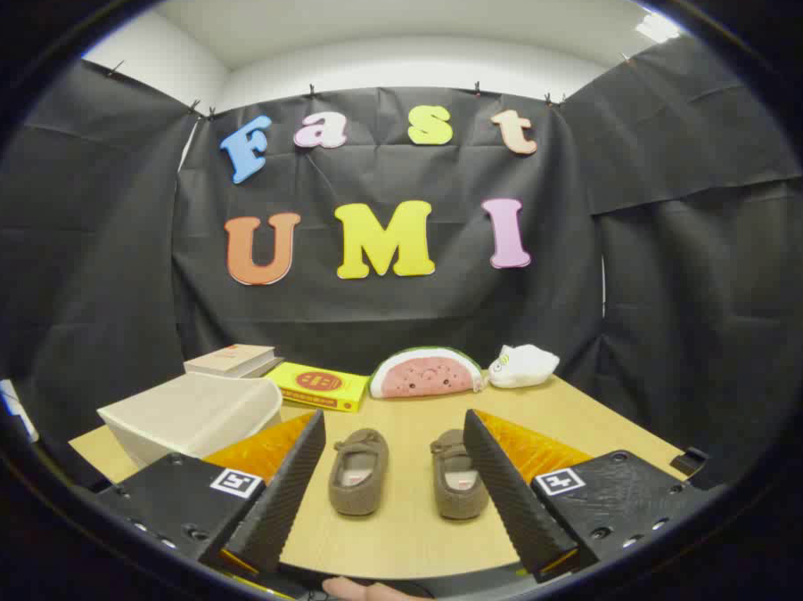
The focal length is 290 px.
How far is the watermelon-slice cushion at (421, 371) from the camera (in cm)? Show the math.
Real size: about 28.5 cm
Edges: (372, 376), (480, 367)
Size in the image = sqrt((480 - 372)^2 + (376 - 367)^2) = 108 px
Distance = focal length * real size / size in the image = 290 * 28.5 / 108 = 76.5 cm
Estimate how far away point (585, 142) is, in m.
0.969
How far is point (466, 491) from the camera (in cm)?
26.2
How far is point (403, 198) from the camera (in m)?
1.056
